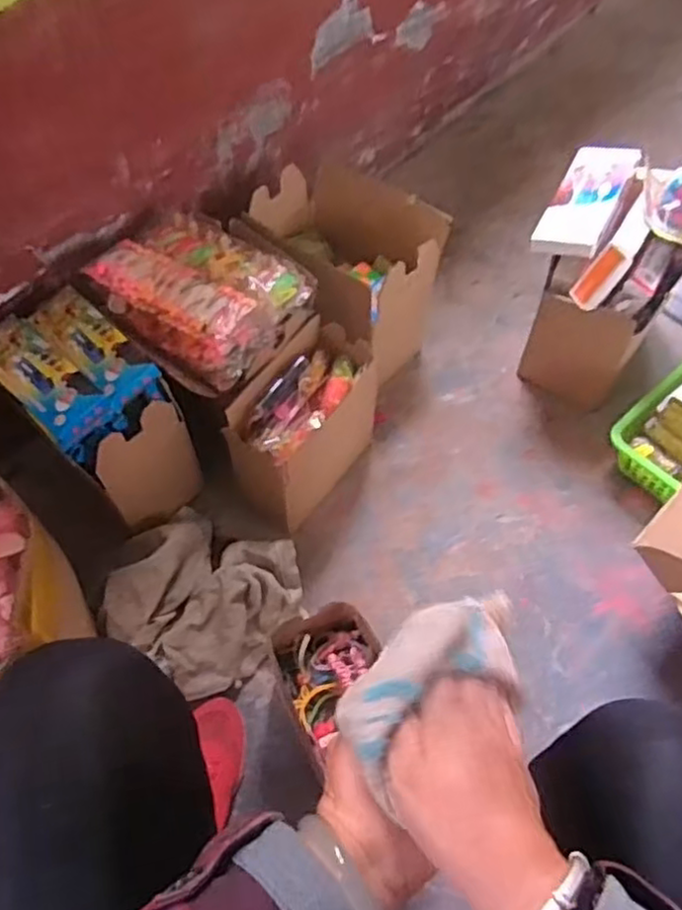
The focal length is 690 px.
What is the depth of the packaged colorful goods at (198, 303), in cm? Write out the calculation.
Edges: (121, 240), (257, 367)
Physical size ≈ 23.2 cm
Size in pixels = √((257 − 121)² + (367 − 240)²) = 186 px
Distance from the camera = focal length × physical size ÷ size in pixels = 690 × 23.2 ÷ 186 = 86.1 cm
